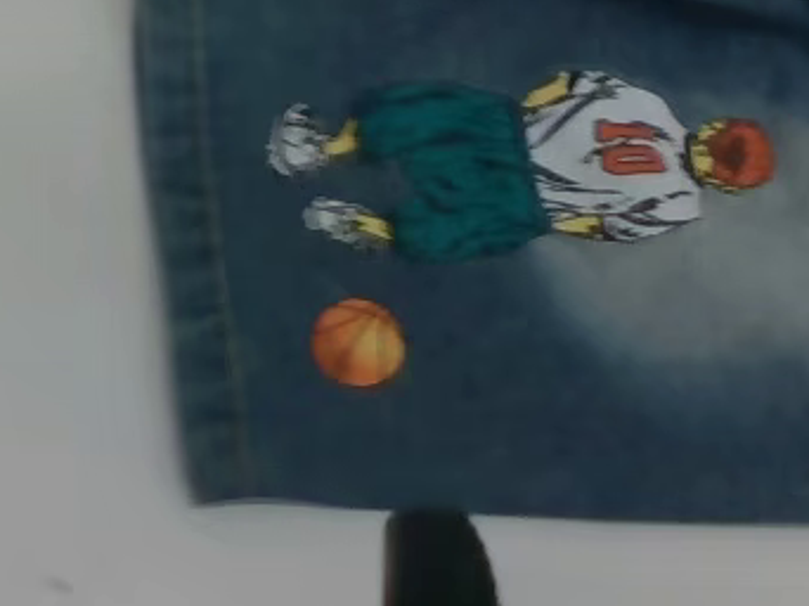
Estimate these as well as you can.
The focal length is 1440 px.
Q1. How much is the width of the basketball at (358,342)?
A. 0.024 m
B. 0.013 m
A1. A

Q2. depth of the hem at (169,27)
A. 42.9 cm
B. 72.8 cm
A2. A

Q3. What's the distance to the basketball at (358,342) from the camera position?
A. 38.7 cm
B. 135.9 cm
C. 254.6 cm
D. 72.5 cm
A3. A

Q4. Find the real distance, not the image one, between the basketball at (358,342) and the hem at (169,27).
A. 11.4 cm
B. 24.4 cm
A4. A

